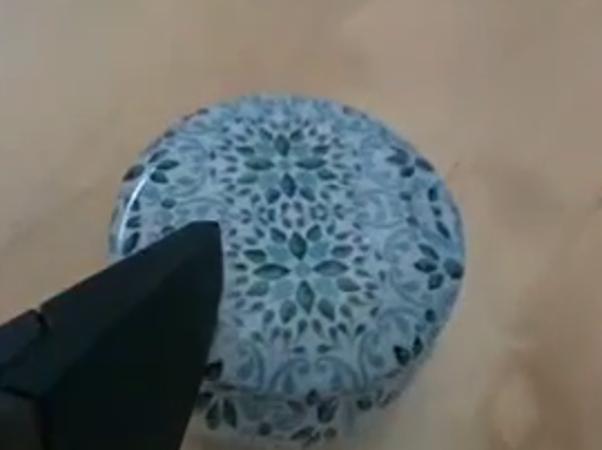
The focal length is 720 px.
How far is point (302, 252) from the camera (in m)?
0.119
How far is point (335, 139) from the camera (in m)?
0.136
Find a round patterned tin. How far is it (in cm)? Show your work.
Position in the image: (288, 268)
Edge pixels: (215, 105), (380, 408)
Size in pixels = √((380 − 215)² + (408 − 105)²) = 345 px
True size ≈ 6.1 cm
Depth = focal length × true size / size in pixels = 720 × 6.1 / 345 = 12.7 cm
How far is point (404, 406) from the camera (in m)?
0.151
